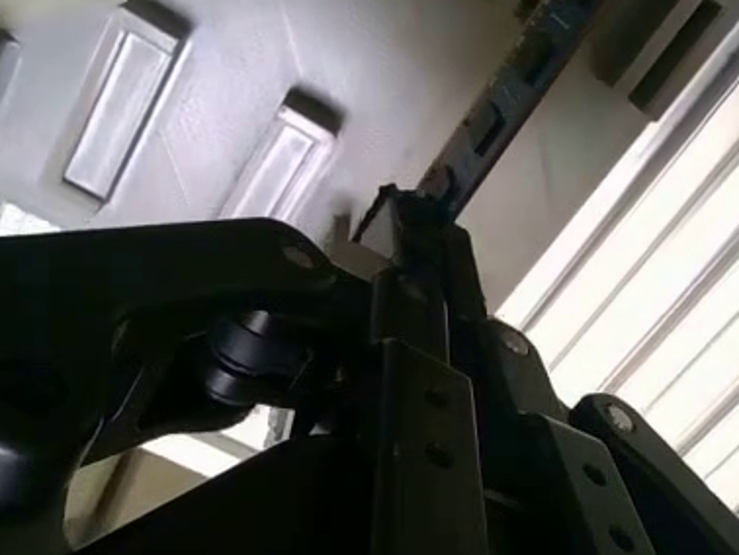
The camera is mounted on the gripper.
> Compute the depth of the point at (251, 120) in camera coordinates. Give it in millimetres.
216
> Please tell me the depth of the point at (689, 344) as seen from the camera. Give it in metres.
0.254
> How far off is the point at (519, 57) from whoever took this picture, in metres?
0.155
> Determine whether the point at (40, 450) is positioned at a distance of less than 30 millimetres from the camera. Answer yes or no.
no
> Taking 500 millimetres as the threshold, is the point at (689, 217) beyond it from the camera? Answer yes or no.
no
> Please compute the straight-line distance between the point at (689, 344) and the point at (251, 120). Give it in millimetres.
159
